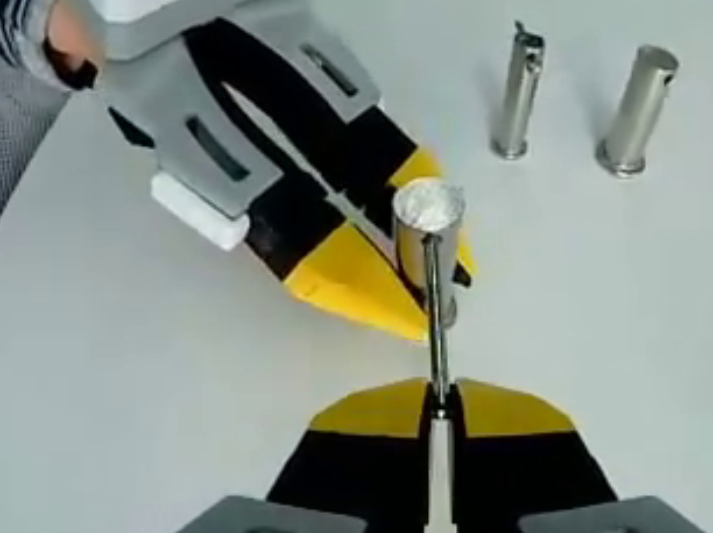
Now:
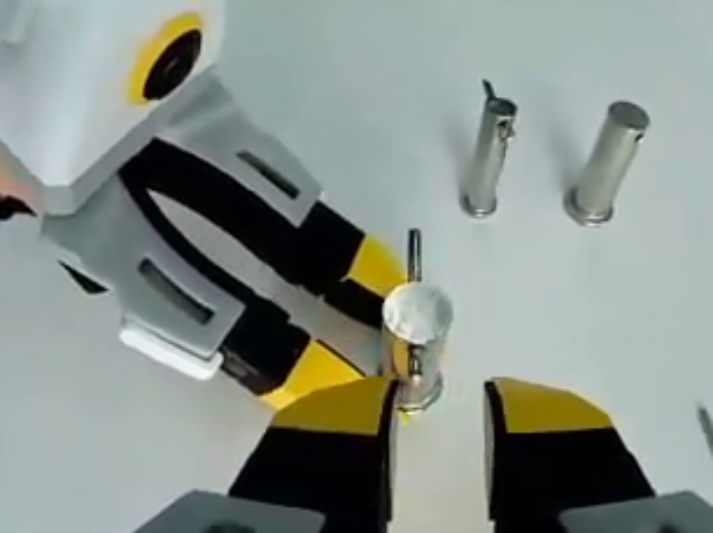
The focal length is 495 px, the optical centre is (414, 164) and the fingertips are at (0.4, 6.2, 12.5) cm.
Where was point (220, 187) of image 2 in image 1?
[279, 72]
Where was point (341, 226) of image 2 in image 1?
[393, 133]
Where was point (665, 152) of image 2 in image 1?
[698, 114]
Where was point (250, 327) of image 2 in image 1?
[284, 196]
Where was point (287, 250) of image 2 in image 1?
[335, 144]
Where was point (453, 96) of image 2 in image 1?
[491, 50]
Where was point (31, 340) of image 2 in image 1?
[66, 234]
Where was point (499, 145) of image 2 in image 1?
[529, 80]
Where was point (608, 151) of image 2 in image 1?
[638, 97]
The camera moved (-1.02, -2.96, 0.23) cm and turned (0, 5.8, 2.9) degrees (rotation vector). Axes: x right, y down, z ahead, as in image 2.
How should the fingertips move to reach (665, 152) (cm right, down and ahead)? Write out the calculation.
Match in image 1: (698, 114)
Lens distortion: too large to triangulate
Estimated depth: about 27.9 cm
Right of the camera: about 15.5 cm
Down from the camera: about -0.8 cm
Offset = (right, down, depth) - fingertips = (15.5, -0.8, 27.9) - (0.4, 6.2, 12.5) = (15.1, -7.0, 15.4) cm
Would closing now pinch that exact spot? no
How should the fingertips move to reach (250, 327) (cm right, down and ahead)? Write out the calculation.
Match in image 1: (284, 196)
Lens distortion: too large to triangulate
Estimated depth: about 13.5 cm
Right of the camera: about -4.8 cm
Down from the camera: about 4.8 cm
Offset = (right, down, depth) - fingertips = (-4.8, 4.8, 13.5) - (0.4, 6.2, 12.5) = (-5.2, -1.4, 1.0) cm
Would closing now pinch that exact spot? no
